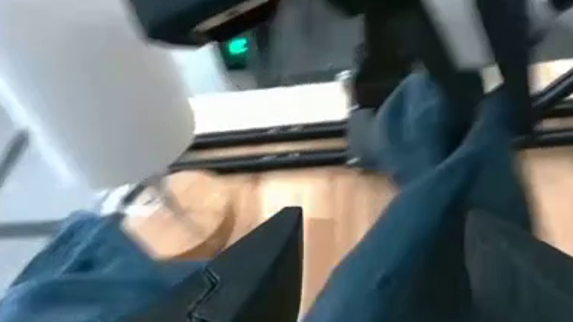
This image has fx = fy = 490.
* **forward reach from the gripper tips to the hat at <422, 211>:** 3 cm
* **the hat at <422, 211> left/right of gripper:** right
